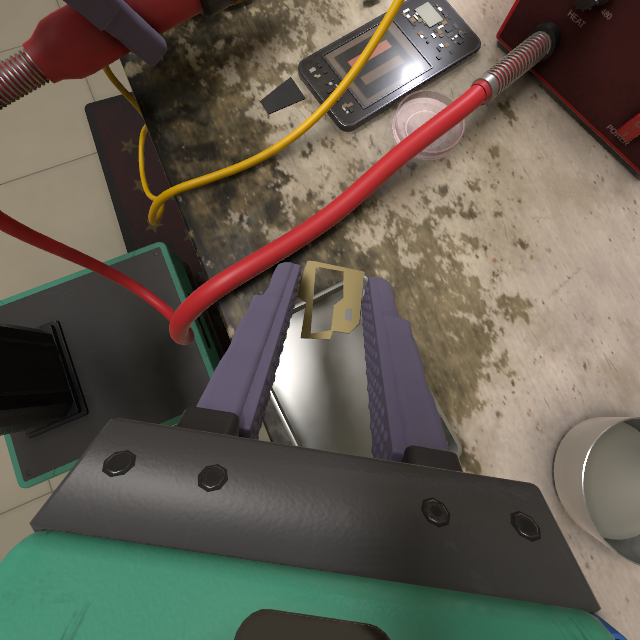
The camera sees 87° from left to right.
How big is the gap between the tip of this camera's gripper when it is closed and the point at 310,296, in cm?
1.2

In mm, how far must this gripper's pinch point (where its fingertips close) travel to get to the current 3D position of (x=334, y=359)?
73

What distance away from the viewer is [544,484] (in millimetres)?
221

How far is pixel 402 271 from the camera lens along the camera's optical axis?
24.0 centimetres

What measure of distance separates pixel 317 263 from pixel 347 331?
38mm

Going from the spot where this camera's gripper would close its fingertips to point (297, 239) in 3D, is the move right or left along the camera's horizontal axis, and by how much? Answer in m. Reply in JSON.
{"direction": "left", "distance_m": 0.021}

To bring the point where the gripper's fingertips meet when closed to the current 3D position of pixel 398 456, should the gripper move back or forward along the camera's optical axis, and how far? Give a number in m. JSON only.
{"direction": "back", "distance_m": 0.089}

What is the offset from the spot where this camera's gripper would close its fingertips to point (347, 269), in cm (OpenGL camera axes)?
(0.8, 0.9, -0.6)

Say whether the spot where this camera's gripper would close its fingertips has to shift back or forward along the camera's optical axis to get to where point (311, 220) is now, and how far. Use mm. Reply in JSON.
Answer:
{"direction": "forward", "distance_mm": 59}

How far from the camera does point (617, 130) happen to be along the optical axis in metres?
0.245

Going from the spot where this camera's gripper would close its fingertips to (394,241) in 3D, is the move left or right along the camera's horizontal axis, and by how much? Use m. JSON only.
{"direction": "right", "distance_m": 0.048}

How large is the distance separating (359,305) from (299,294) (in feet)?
0.101

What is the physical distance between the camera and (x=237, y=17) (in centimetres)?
26.8

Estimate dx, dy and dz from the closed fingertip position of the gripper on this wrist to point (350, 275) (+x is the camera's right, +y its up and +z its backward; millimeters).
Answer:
(10, 6, -5)

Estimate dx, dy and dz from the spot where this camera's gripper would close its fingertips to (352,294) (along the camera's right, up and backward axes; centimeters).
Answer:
(1.0, -0.4, -0.4)

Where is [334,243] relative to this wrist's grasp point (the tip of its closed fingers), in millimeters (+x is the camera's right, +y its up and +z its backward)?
(4, 38, -74)

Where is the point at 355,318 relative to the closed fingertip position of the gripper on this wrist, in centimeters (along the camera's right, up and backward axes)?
(1.2, -1.6, -0.2)

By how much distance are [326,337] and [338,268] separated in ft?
0.118

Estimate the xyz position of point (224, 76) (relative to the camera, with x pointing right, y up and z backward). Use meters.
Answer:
(-0.073, 0.186, -0.259)

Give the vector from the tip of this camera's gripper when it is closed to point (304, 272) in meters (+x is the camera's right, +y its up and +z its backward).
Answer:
(-0.014, 0.007, -0.004)
